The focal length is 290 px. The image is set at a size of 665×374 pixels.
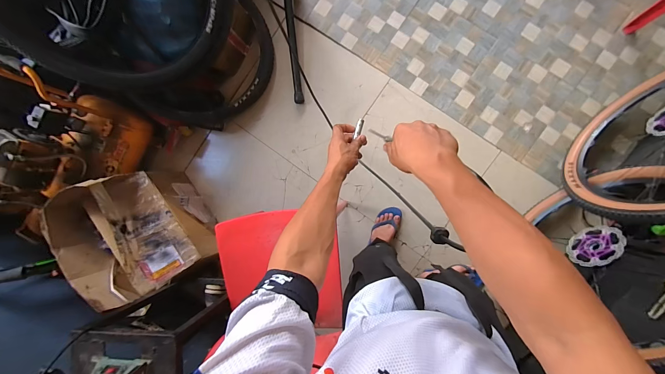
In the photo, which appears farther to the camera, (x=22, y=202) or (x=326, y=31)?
(x=326, y=31)

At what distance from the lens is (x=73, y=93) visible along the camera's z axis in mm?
1077

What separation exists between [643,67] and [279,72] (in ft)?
5.269

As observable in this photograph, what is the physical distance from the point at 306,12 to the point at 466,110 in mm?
875

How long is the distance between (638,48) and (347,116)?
129.1cm

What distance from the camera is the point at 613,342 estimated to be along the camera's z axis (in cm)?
23.9

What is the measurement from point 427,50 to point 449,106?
274 mm

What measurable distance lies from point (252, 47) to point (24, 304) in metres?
1.291

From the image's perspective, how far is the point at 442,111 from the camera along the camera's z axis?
1344 mm

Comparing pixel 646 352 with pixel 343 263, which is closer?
pixel 646 352

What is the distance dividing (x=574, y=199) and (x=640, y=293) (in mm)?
374

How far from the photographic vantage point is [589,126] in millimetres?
1253

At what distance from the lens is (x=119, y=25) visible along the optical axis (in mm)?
1086

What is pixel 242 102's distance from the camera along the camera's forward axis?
4.448 ft

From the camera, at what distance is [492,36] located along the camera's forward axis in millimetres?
1316

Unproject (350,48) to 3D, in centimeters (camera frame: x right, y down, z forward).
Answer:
(8.3, -65.1, 137.9)

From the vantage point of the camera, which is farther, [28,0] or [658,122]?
[658,122]

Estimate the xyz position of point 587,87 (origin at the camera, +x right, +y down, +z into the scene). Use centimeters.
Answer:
(111.8, -43.7, 128.1)

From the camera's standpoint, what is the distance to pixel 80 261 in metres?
1.045

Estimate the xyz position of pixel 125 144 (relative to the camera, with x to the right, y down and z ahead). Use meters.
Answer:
(-0.863, -0.178, 1.221)

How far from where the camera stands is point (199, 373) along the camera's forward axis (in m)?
0.248

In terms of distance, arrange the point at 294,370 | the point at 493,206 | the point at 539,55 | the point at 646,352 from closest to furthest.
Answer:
1. the point at 294,370
2. the point at 493,206
3. the point at 646,352
4. the point at 539,55

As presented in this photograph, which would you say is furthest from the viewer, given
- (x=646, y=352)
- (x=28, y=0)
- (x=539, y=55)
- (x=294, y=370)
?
(x=539, y=55)
